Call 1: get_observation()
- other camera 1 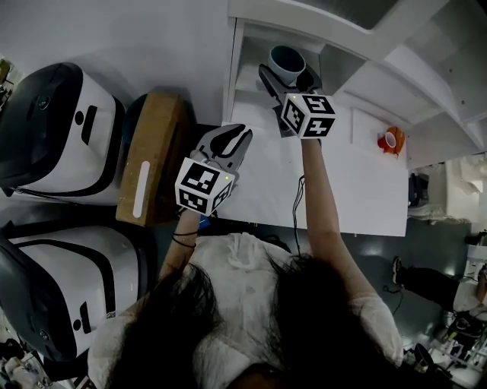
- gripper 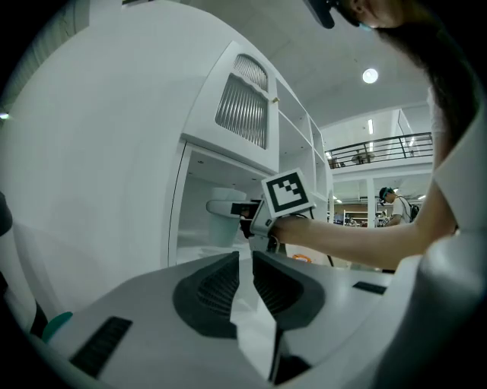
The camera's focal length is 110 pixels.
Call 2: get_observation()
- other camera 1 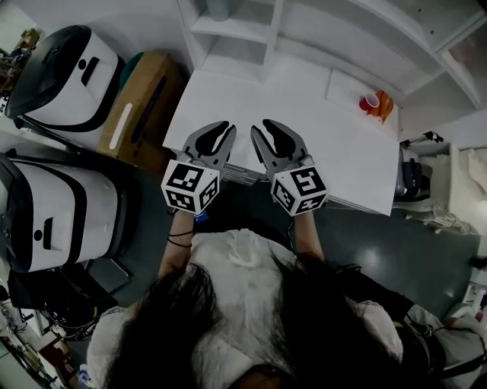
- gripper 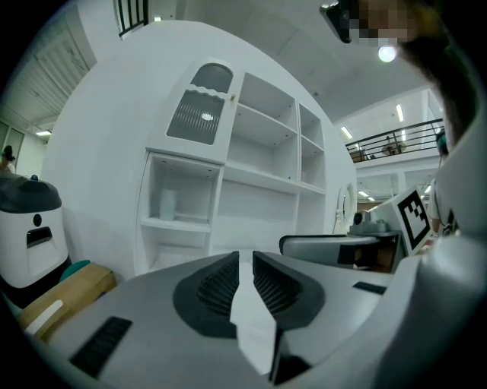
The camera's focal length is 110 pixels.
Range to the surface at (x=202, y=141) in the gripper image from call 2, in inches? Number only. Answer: 15.1
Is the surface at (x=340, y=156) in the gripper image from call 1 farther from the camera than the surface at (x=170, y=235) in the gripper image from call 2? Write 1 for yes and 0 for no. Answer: 1
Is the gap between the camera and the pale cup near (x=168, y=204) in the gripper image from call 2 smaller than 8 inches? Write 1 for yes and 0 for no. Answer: 0
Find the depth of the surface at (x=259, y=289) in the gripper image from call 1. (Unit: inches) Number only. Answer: 3.6
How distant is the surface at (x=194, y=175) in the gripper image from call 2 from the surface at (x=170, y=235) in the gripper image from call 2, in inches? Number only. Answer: 13.4
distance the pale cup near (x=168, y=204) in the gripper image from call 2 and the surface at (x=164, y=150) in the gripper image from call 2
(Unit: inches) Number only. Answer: 7.6
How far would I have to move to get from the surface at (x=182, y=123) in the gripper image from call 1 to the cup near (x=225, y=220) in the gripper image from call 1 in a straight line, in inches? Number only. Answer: 8.5
